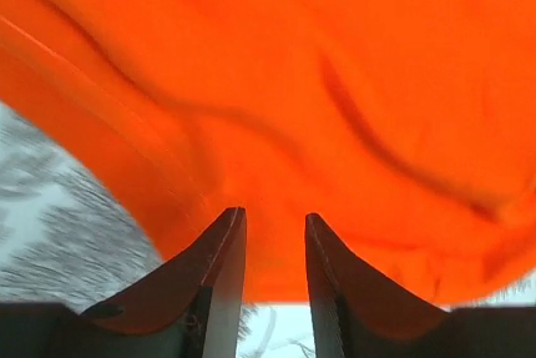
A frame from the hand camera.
- After going 3 inches forward, am I still short of the fabric located at (x=244, y=33)?
- Nope
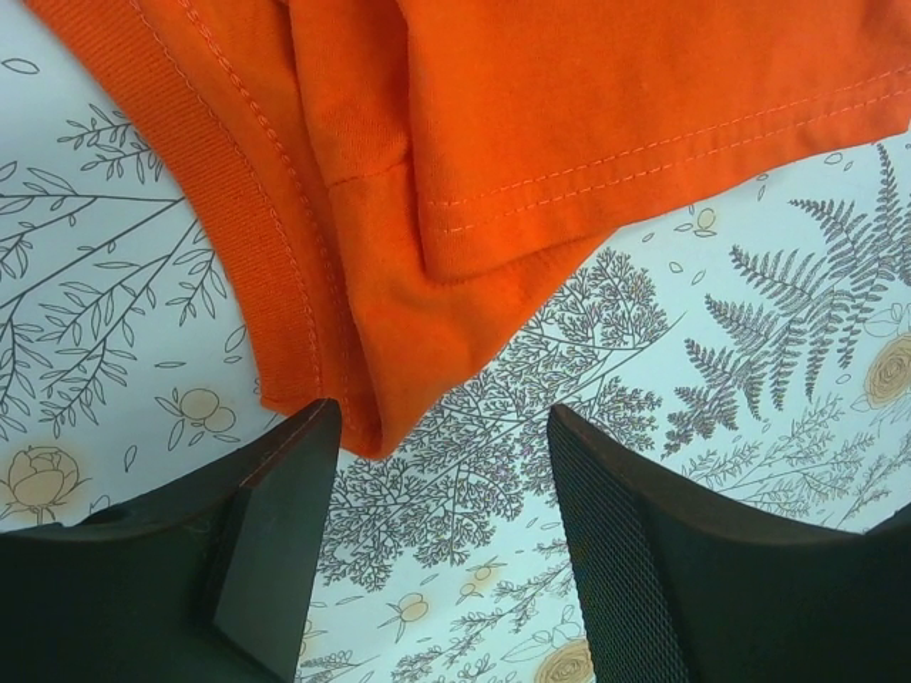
- After going 2 inches forward, am I still short of the fabric located at (x=387, y=162)?
- Nope
